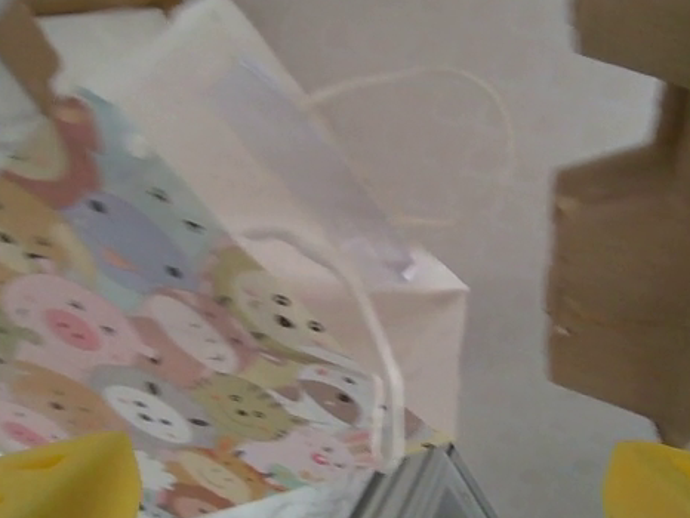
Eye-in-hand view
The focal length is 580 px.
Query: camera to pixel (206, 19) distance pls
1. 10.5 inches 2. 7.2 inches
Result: 1.
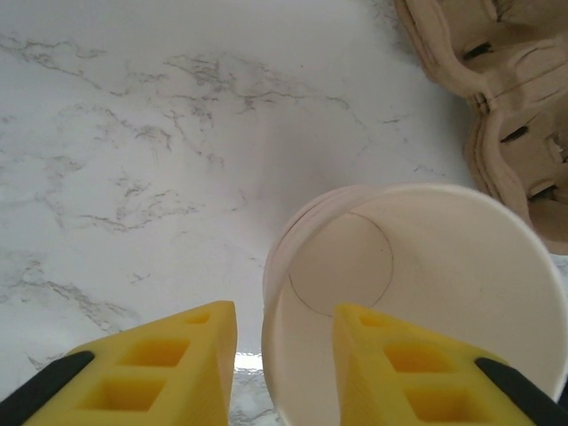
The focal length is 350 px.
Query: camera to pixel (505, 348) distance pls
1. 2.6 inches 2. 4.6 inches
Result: 2.
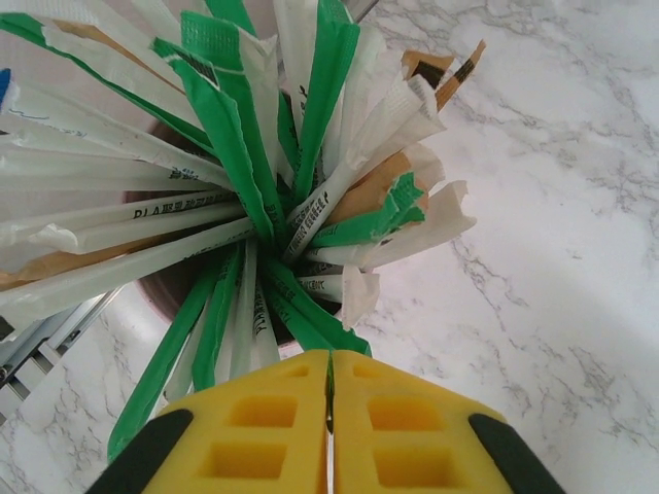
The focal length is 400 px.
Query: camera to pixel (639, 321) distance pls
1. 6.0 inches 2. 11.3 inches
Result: 2.
